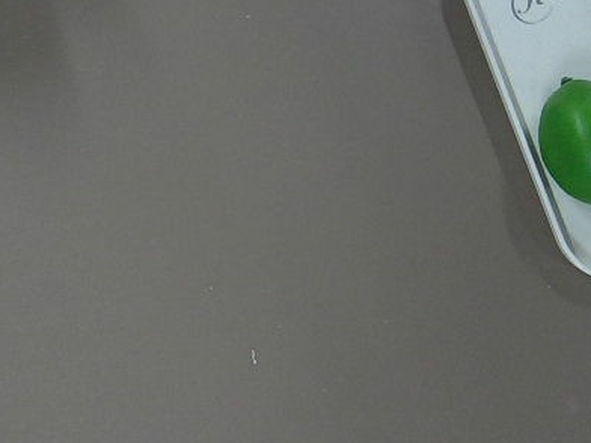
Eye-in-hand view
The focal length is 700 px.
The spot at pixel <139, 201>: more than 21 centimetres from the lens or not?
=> yes
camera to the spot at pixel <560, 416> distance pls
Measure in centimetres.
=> 40.3 centimetres
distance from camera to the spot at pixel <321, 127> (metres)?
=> 0.405 metres
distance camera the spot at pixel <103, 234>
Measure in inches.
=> 15.5 inches
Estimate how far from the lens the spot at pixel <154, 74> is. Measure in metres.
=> 0.401 metres
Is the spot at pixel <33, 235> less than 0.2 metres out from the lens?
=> no
